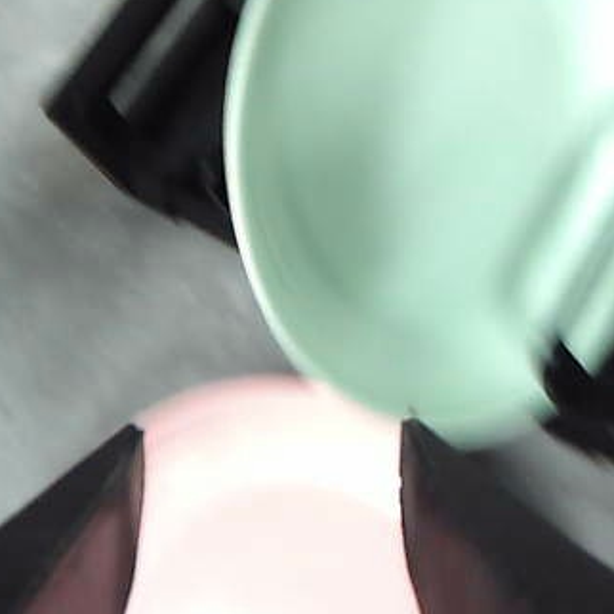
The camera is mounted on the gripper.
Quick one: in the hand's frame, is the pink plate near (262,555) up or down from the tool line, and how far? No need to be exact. Go 0.17m down.
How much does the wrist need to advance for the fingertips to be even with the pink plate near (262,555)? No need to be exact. Looks like 0.17m.
